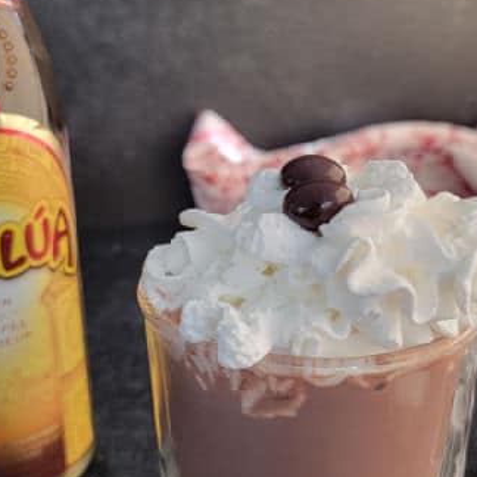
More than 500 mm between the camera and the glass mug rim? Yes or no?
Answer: no
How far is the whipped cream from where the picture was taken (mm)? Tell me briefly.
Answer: I'd estimate 275 mm.
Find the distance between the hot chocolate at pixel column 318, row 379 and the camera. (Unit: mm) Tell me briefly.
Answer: Close to 277 mm.
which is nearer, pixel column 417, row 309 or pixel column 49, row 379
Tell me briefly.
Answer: That would be pixel column 417, row 309.
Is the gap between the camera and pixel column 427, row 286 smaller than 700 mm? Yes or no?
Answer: yes
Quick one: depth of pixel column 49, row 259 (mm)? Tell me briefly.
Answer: 359 mm or so.
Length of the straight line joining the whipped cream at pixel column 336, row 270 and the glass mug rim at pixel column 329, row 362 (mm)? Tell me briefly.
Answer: Around 23 mm, point to point.
